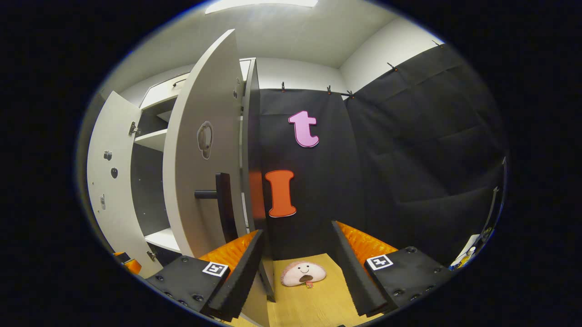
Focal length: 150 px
distance camera the black cloth wall seen at 409,158
Answer: 55.7 centimeters
Depth check: which is nearer the camera, the pink plush toy seen at 303,273 or the surface at 396,109?
Answer: the pink plush toy seen at 303,273
How far is the pink plush toy seen at 303,273 to the black cloth wall seen at 409,158?
Answer: 81.5 centimeters
Length of the straight line joining the surface at 241,257 and the surface at 182,123?
Answer: 14.1 centimeters
From the camera's point of view, which is nearer: the surface at 241,257 or the surface at 194,127?
Answer: the surface at 241,257
